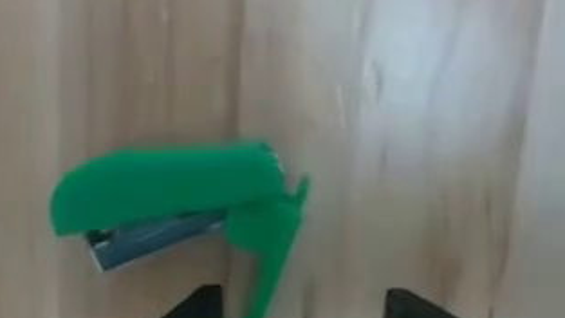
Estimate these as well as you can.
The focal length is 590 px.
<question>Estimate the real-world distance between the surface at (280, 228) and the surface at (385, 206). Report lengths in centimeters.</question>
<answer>Around 2.4 cm, point to point.</answer>
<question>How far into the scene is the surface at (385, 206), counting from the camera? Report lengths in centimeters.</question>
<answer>The depth is 11.3 cm.</answer>
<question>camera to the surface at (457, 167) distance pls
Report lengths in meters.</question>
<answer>0.112 m, roughly.</answer>
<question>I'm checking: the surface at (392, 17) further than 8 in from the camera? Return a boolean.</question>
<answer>false</answer>
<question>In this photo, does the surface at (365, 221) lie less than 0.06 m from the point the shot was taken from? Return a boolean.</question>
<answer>false</answer>
